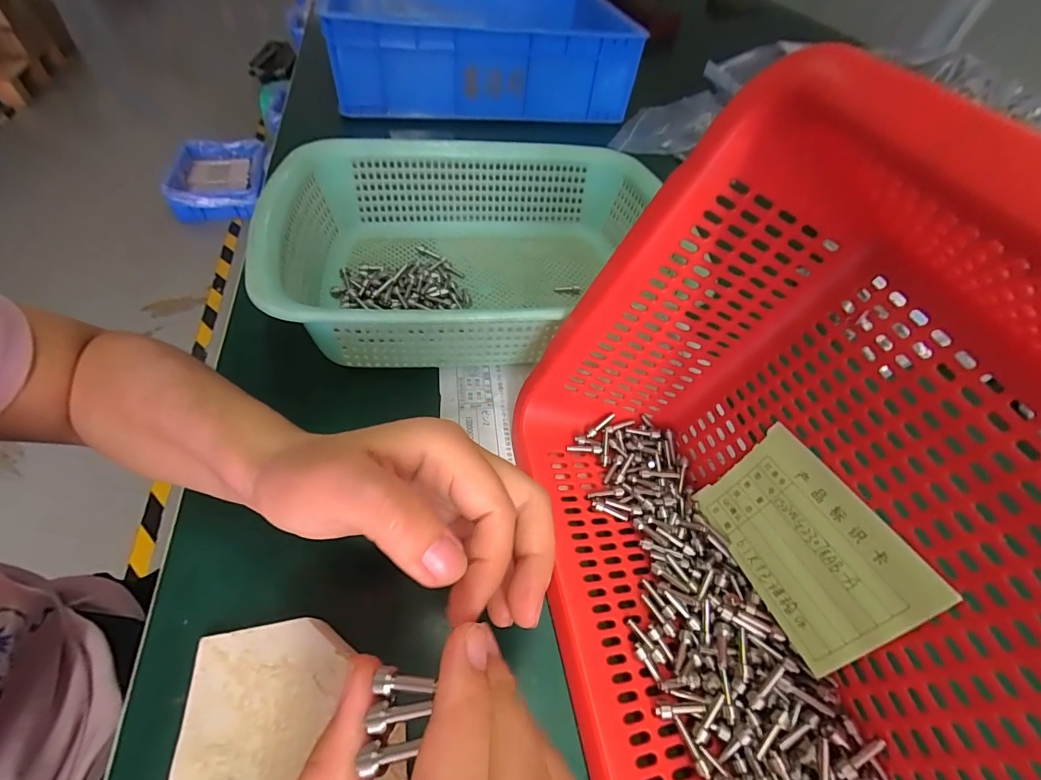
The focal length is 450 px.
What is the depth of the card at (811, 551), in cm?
21.5
